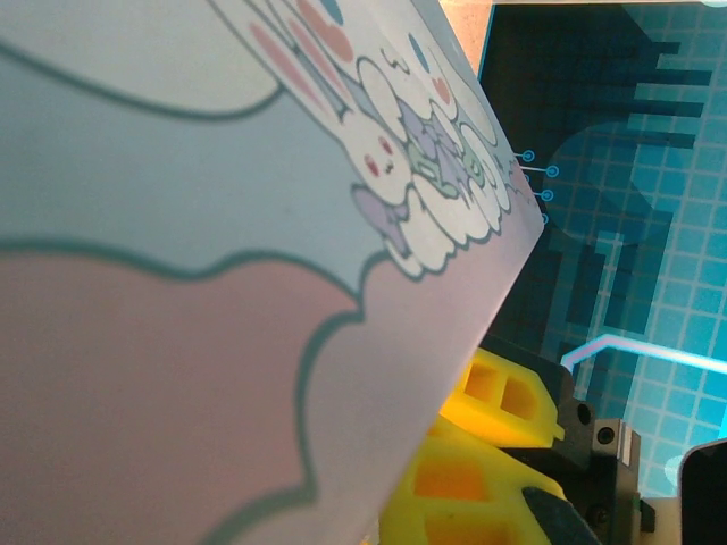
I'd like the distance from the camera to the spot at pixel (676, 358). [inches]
23.8 in.
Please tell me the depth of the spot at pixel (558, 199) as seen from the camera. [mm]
664 mm.
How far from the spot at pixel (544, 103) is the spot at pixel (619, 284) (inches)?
11.5 in.
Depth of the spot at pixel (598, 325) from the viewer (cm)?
64.2 cm.
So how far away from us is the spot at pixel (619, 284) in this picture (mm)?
632 mm.
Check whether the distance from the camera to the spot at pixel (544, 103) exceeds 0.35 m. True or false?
True.
